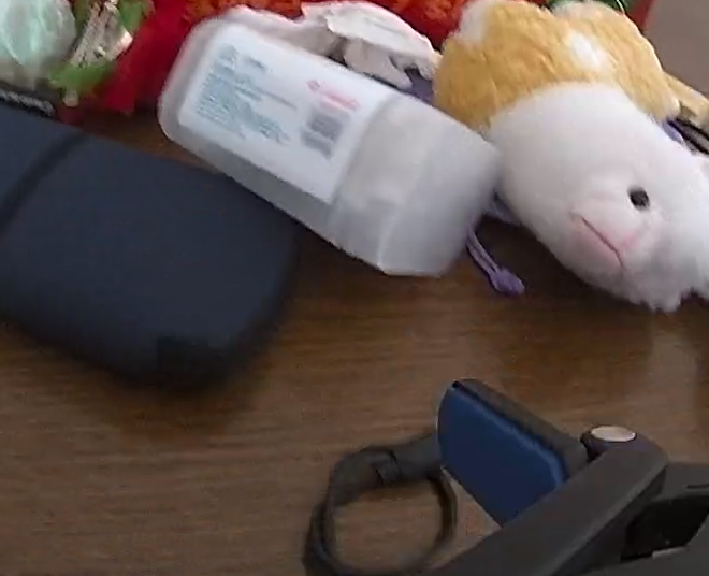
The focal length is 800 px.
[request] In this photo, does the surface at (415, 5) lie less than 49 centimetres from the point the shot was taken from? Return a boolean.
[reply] True
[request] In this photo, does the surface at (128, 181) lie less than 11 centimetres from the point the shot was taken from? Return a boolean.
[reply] False
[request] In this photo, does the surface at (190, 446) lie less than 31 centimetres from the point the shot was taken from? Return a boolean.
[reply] True
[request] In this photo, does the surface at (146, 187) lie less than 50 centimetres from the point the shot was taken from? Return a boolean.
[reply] True
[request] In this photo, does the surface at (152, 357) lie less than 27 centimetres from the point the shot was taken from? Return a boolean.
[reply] True
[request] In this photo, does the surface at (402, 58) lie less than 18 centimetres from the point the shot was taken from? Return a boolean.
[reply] False
